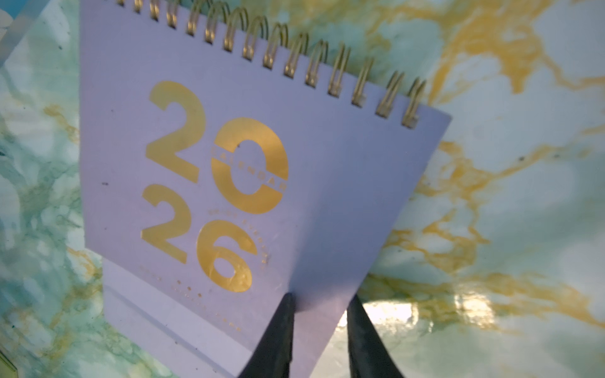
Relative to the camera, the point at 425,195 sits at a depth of 3.1 in.
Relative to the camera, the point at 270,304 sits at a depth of 4.1 in.
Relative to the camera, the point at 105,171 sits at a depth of 4.6 in.
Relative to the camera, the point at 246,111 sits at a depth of 3.2 in.
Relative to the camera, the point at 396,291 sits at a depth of 3.6 in.
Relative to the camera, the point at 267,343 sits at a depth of 2.6 in.
